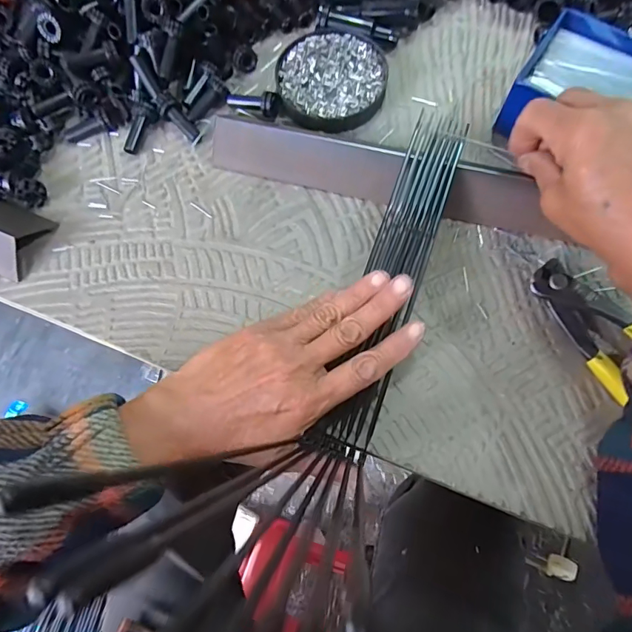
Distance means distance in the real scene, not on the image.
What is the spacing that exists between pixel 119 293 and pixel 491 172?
0.268m

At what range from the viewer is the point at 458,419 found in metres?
0.268

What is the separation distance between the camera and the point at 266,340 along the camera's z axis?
0.843 feet

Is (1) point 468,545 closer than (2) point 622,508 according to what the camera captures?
No

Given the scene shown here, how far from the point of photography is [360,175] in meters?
0.315

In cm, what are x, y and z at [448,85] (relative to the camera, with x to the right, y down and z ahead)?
(10.4, -18.2, 34.7)

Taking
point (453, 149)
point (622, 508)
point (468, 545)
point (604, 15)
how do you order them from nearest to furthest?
point (622, 508)
point (453, 149)
point (604, 15)
point (468, 545)

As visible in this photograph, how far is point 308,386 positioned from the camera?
0.249m

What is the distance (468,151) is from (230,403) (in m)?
0.250

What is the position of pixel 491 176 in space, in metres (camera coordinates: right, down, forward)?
(0.120, -0.095, 0.298)

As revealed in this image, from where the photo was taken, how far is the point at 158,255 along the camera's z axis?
1.016 ft

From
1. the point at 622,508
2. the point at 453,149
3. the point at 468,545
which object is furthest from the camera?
the point at 468,545

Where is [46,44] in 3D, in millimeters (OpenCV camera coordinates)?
(-204, -206, 333)

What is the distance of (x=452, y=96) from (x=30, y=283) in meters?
0.343

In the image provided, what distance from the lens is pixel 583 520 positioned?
0.248 m

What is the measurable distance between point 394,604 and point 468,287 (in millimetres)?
321

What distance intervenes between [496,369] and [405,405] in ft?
0.206

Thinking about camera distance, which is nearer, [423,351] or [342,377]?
[342,377]

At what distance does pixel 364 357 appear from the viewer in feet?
0.831

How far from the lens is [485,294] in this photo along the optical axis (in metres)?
0.291

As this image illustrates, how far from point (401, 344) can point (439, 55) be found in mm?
254

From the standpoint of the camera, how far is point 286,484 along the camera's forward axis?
103.4cm

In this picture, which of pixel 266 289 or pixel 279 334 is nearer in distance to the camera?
pixel 279 334
